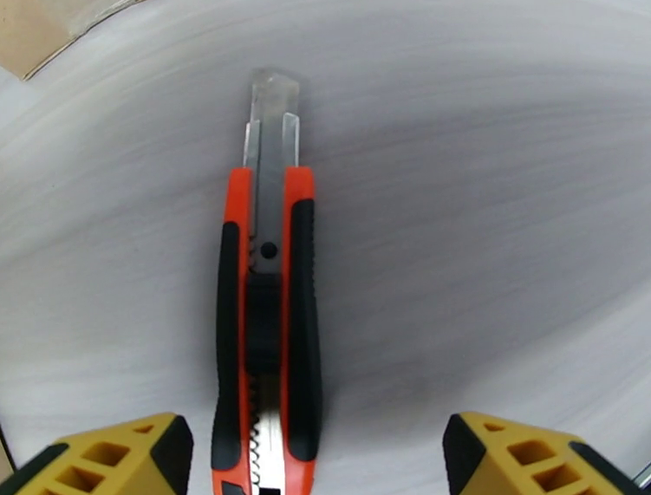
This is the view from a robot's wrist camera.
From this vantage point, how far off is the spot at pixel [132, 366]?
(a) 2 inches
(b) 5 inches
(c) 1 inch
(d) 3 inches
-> b
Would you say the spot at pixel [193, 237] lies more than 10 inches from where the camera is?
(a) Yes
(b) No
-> b
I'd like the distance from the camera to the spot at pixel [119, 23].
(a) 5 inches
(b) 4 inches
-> a
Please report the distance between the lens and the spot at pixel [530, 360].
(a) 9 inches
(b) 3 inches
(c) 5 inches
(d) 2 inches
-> c
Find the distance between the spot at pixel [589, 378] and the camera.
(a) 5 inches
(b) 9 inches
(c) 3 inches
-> a
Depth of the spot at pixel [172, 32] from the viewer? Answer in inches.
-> 5 inches
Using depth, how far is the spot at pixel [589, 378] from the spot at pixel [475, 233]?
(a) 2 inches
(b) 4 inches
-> b
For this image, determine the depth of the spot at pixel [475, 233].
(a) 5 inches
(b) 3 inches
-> a
